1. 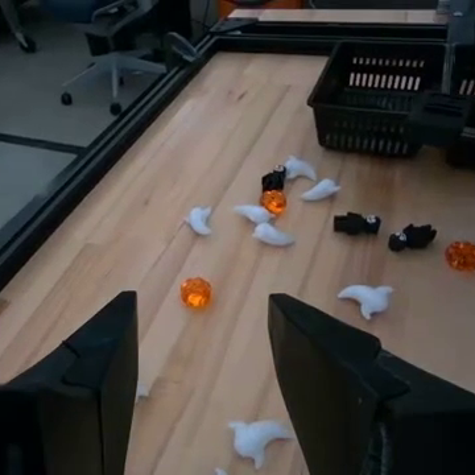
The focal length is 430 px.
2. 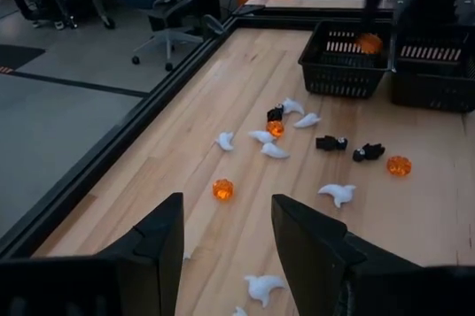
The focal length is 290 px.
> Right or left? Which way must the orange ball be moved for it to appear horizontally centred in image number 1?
left
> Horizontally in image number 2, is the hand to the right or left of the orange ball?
left
